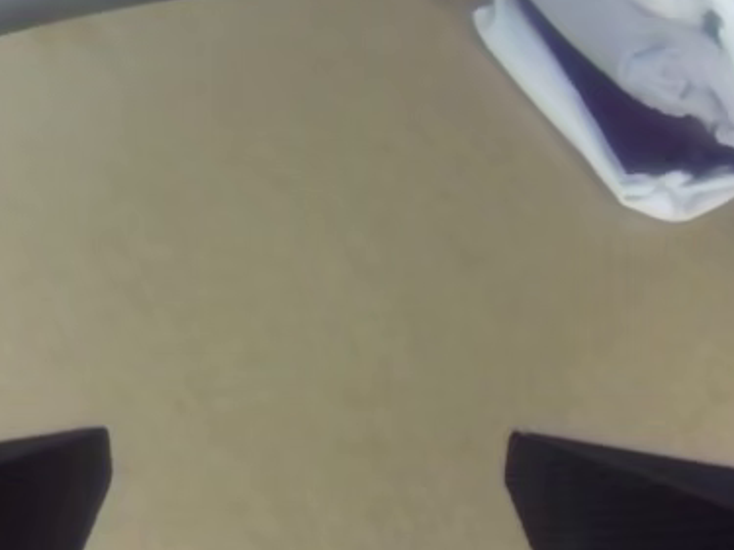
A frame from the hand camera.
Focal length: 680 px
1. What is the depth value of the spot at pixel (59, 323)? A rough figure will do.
265 mm
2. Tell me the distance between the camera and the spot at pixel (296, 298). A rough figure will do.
318 mm
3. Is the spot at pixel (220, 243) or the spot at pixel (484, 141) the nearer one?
The spot at pixel (220, 243)
